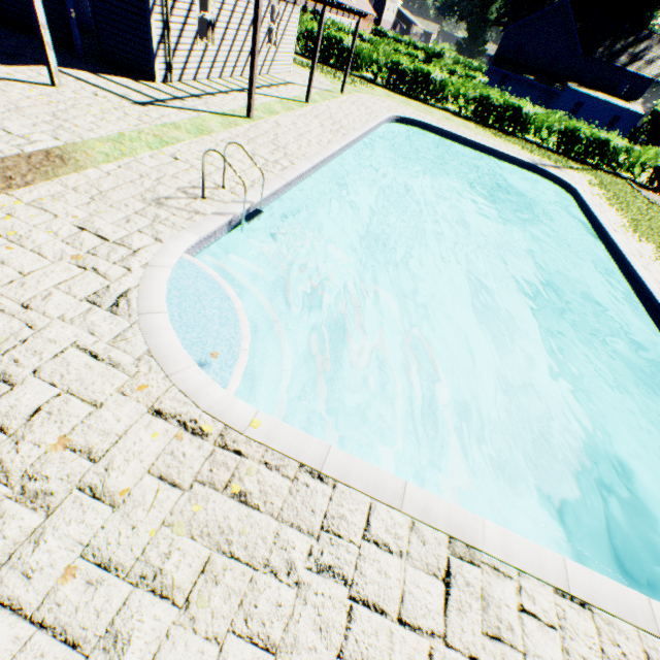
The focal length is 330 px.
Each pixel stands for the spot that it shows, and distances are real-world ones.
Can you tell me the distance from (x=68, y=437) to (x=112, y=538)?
3.14 ft

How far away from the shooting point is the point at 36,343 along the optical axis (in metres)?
3.40

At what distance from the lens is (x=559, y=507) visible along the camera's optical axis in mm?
5965

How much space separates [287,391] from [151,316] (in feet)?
6.23

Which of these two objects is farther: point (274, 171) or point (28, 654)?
point (274, 171)

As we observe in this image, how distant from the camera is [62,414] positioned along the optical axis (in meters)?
3.00

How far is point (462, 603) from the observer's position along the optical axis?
2.77 meters

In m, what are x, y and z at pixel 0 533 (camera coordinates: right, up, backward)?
(-2.34, -1.45, -2.35)

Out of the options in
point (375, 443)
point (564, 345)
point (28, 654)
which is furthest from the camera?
point (564, 345)

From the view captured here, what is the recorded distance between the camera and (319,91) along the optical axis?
16.5 meters

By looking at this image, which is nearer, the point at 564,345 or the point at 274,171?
the point at 274,171

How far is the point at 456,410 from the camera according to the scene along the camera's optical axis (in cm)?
702

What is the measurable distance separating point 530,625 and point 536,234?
19.2 m

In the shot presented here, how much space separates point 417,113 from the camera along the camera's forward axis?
1920cm

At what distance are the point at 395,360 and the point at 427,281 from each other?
16.0 feet

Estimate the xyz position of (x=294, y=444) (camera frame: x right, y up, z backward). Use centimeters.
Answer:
(-36, -116, -332)

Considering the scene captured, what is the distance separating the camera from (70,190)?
539 cm

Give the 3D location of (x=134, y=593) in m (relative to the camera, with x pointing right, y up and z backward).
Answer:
(-1.37, -1.84, -2.31)

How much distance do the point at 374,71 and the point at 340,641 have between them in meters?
30.6

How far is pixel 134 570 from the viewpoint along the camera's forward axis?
7.84 feet

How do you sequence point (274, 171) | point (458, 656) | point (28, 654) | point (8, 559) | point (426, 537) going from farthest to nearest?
point (274, 171) → point (426, 537) → point (458, 656) → point (8, 559) → point (28, 654)

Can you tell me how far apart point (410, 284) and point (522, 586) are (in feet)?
28.0

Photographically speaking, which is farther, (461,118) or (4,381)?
(461,118)
